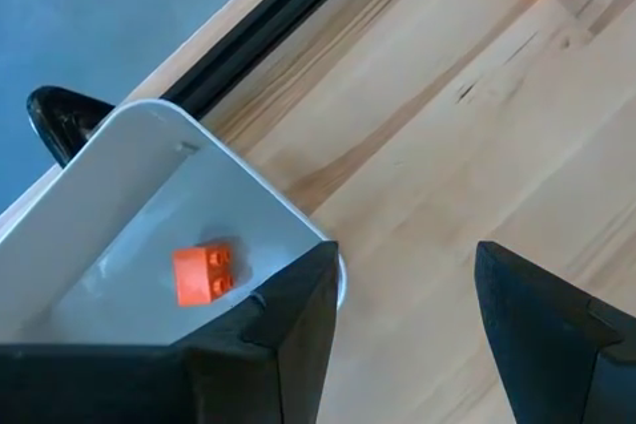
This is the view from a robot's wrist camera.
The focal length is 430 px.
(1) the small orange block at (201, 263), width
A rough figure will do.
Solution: 3 cm
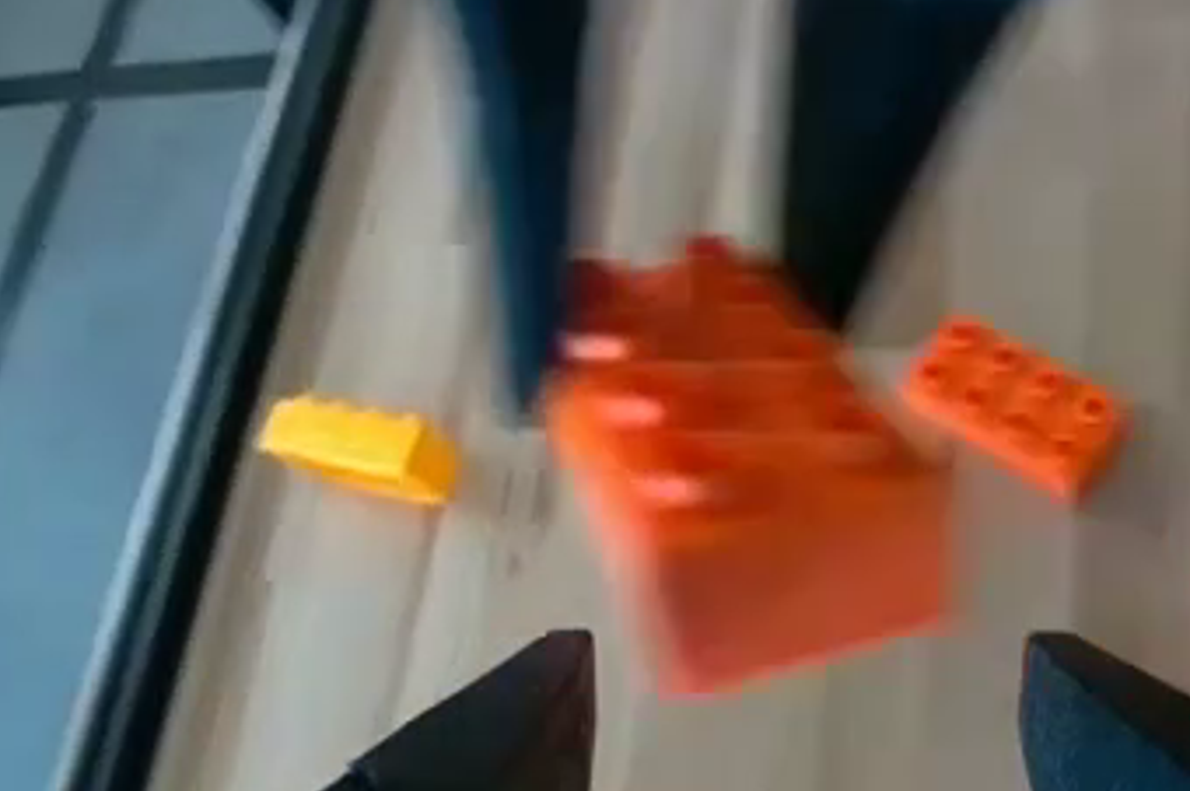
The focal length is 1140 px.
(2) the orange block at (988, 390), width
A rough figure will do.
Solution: 3 cm
